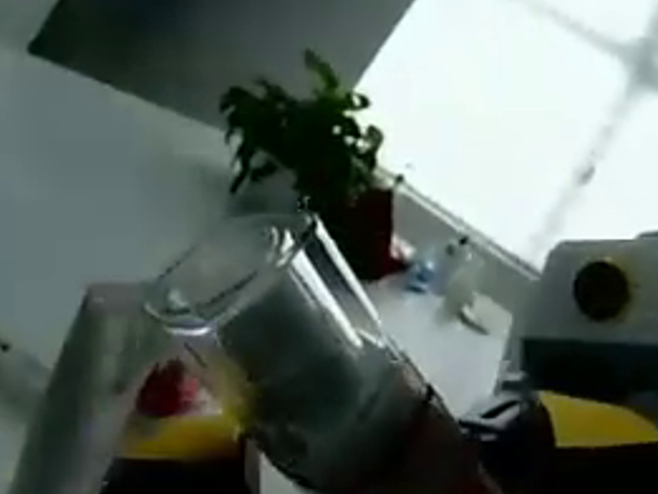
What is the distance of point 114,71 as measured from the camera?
3039mm

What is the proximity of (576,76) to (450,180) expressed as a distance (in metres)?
0.806

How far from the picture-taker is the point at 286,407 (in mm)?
83

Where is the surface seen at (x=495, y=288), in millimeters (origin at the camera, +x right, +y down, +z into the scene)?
(773, 208, 2435)

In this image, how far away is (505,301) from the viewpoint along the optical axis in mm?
2422

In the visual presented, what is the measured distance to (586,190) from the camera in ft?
7.541

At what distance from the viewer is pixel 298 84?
2.702 metres

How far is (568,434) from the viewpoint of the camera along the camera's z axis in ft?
0.287

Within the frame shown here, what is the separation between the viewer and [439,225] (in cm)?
249.2

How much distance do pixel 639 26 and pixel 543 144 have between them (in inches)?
31.98

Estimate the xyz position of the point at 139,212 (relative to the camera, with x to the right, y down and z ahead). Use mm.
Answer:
(-274, -42, 743)

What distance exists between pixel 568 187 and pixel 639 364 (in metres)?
2.374

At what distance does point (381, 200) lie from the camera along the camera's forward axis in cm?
121.9

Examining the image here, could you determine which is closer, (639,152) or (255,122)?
(255,122)

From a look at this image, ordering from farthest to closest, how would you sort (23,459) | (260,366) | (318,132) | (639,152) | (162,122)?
(639,152) → (162,122) → (318,132) → (23,459) → (260,366)

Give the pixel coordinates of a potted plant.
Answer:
[303, 134]

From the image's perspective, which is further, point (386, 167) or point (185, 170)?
point (386, 167)

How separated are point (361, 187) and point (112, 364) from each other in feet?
3.265
